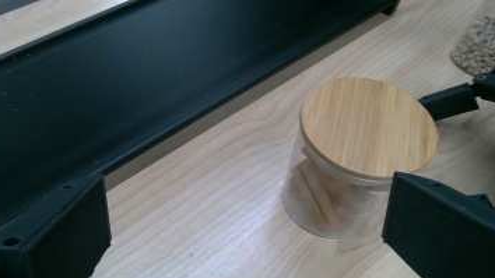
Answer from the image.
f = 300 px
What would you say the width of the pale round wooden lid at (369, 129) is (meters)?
My estimate is 0.061 m.

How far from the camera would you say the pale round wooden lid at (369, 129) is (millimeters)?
I'd say 138 mm.

